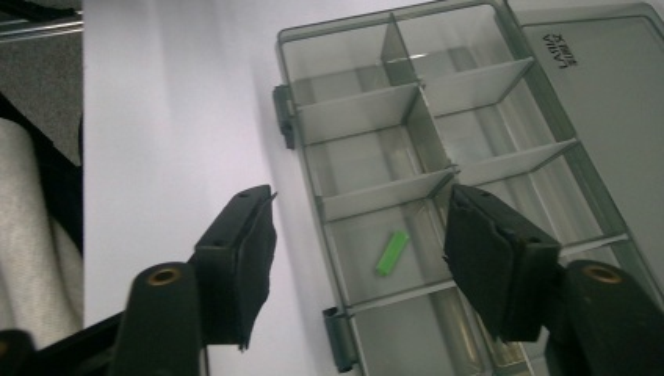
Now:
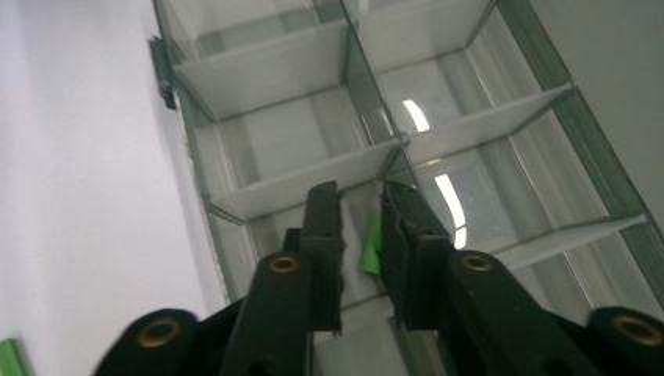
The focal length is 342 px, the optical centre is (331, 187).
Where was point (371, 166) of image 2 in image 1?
[427, 187]
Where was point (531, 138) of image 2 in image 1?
[546, 176]
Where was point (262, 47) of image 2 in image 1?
[357, 98]
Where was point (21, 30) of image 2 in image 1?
[164, 69]
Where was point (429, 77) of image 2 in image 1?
[468, 124]
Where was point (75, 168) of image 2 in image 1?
[199, 172]
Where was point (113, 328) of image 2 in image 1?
hidden
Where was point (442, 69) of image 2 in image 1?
[478, 118]
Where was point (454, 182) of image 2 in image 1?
hidden
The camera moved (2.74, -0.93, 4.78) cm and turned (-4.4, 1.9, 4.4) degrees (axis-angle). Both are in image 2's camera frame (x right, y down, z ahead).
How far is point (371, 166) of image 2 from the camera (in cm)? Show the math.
Same point in image 1: (427, 187)
Lens distortion: small
With the camera's turn undone = (427, 187) rotated by (4.4, -1.9, -4.4) degrees = (414, 154)
Shift in x = 414 - 371 = 43 px
Pixels from centre = 414 - 331 = 83 px
Depth = (focal length * move right - pixels from centre * move ahead) / shift = (342 * 2.74 - 83 * 4.78) / 43 = (937.08 - 396.74) / 43 = 540.34 / 43 = 12.6 cm
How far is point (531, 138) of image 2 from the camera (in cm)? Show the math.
Same point in image 1: (546, 176)
Lens distortion: small
With the camera's turn undone = (546, 176) rotated by (4.4, -1.9, -4.4) degrees = (530, 134)
Shift in y = 134 - 138 = -4 px, too small to triangulate
Estimated depth ~ 15.4 cm
